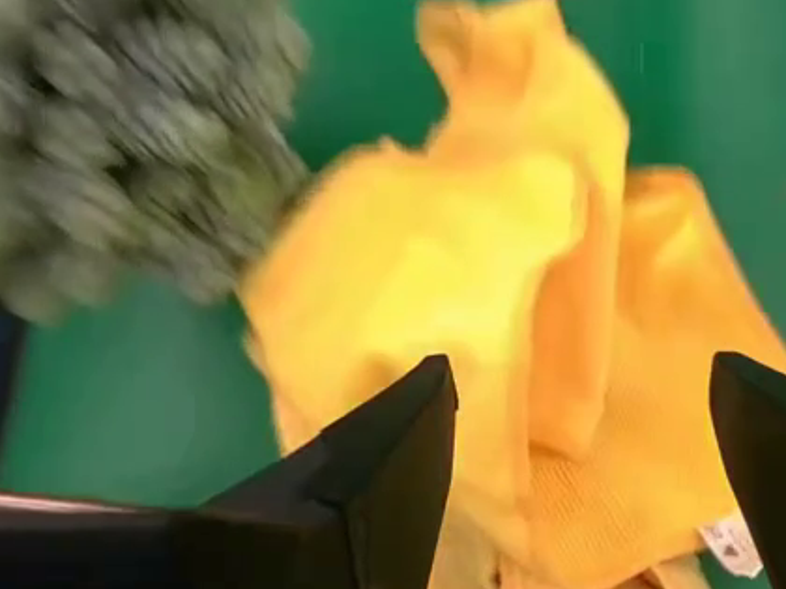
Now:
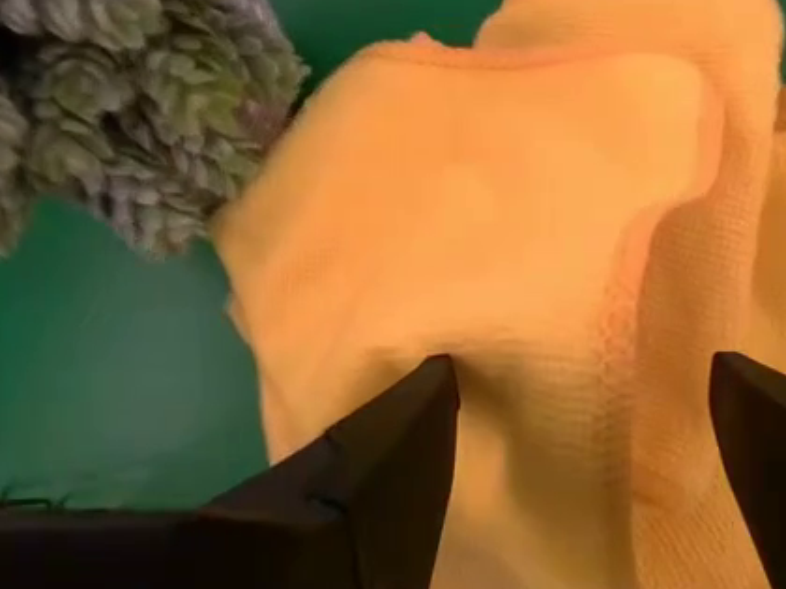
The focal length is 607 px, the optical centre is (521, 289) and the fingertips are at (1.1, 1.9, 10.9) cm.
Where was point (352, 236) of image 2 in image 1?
[340, 281]
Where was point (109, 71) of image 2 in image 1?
[188, 179]
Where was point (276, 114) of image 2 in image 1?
[285, 199]
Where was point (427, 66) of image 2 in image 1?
[393, 169]
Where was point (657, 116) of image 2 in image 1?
[541, 192]
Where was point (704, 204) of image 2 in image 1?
[578, 254]
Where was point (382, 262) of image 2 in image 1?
[362, 297]
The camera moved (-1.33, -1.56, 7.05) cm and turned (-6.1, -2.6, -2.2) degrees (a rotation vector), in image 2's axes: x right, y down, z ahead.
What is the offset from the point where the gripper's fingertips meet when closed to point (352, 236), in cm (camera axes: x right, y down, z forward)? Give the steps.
In image 1: (340, 281)
Lens distortion: small
Without the rotation = (340, 281) rotated by (6.1, 2.6, 2.2) degrees = (370, 210)
Disparity in y = 210 - 236 = -26 px
Pixels from centre = 210 - 289 = -79 px
Depth = (focal length * move down - pixels from centre * move ahead) / disparity = (607 * (-1.56) - (-79) * 7.05) / (-26) = (-946.92 - (-556.95)) / (-26) = -389.97 / (-26) = 15.0 cm
Right of the camera = (x - centre x) * depth / focal length = (352 - 521) * 15.0 / 607 = -4.2 cm
Down from the camera = (y - centre y) * depth / focal length = (236 - 289) * 15.0 / 607 = -1.3 cm
Offset = (right, down, depth) - fingertips = (-4.2, -1.3, 15.0) - (1.1, 1.9, 10.9) = (-5.3, -3.2, 4.1) cm
If I closed now, would that point be between the fingertips? no
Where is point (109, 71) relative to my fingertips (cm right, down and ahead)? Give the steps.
In image 1: (188, 179)
Lens distortion: small
Without the rotation = (188, 179) rotated by (6.1, 2.6, 2.2) degrees = (221, 102)
Disparity in x = 221 - 109 = 112 px
Pixels from centre = 221 - 521 = -300 px
Depth = (focal length * move right - pixels from centre * move ahead) / disparity = (607 * (-1.33) - (-300) * 7.05) / 112 = (-807.31 - (-2115)) / 112 = 1307.69 / 112 = 11.7 cm
Right of the camera ~ -8.1 cm
Down from the camera ~ -4.2 cm
Offset = (right, down, depth) - fingertips = (-8.1, -4.2, 11.7) - (1.1, 1.9, 10.9) = (-9.2, -6.1, 0.8) cm
If I closed now, would that point be between the fingertips? no
